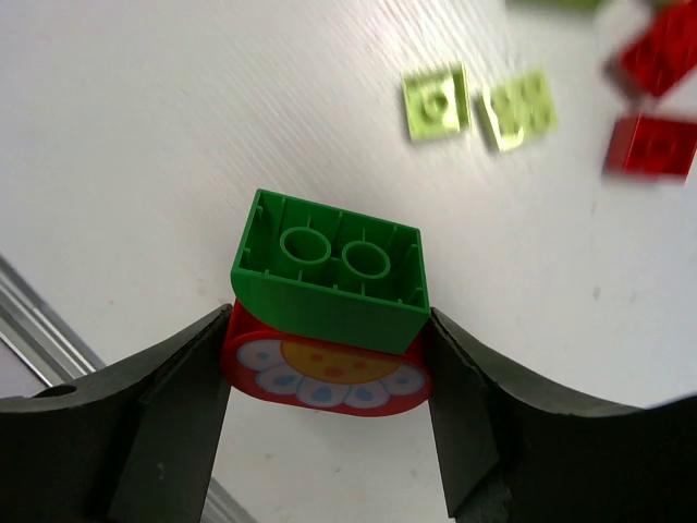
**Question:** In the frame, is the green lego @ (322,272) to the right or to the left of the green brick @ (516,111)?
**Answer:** left

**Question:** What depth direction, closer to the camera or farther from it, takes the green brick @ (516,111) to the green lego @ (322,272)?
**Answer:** closer

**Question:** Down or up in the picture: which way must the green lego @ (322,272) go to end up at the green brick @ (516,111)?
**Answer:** up

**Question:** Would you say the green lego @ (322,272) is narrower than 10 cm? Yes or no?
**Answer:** yes

